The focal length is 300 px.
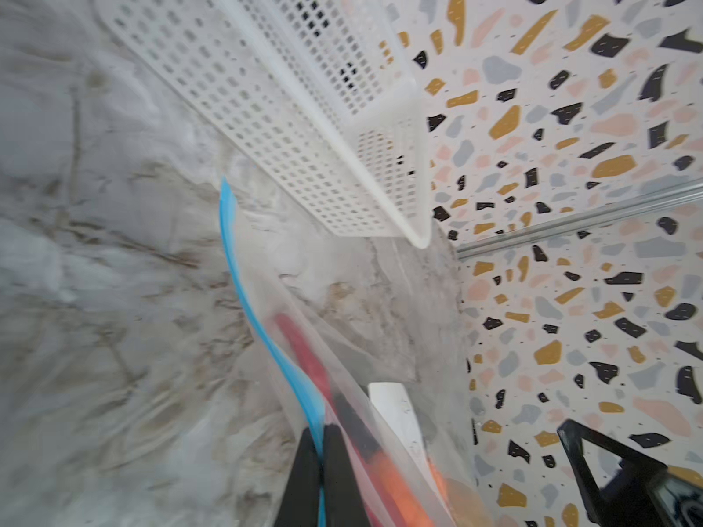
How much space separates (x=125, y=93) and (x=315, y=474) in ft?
0.82

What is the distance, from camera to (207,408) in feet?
0.64

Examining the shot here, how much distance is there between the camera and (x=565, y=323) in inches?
28.42

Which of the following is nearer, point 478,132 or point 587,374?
point 478,132

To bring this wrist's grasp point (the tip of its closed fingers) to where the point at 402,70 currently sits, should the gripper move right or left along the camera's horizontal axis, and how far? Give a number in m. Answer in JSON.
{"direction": "right", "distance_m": 0.076}

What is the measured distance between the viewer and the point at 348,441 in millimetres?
131

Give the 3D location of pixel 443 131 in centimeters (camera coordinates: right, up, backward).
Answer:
(16.8, 23.2, -59.6)

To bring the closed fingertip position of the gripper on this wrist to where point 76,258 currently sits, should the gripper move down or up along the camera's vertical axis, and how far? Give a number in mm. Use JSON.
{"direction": "up", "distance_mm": 58}

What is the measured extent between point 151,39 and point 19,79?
7.7 centimetres

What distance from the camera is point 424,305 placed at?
0.58 metres

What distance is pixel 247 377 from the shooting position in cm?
22.6

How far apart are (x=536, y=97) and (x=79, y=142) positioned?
0.63m

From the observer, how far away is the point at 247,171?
273 mm

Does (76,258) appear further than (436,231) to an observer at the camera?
No

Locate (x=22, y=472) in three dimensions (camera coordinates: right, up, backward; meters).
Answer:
(-0.152, -0.090, -0.115)

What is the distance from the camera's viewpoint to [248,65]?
182 millimetres

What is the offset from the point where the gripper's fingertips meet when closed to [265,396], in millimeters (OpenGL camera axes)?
(-61, -49, -145)

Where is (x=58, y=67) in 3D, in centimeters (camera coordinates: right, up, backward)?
(-17.7, 11.1, -16.4)

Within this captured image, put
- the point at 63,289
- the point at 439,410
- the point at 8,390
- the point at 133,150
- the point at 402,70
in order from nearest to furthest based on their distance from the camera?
the point at 8,390
the point at 63,289
the point at 133,150
the point at 402,70
the point at 439,410

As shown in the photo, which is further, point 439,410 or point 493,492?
point 493,492

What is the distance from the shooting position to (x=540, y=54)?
0.49 meters

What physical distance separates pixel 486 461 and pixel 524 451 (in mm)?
81

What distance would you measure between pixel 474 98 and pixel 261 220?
45.7 centimetres

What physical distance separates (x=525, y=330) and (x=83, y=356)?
2.729 ft

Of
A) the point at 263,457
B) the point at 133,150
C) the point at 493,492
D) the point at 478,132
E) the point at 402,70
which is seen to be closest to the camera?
the point at 133,150

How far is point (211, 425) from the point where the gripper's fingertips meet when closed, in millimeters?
144

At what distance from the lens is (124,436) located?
5.92 inches
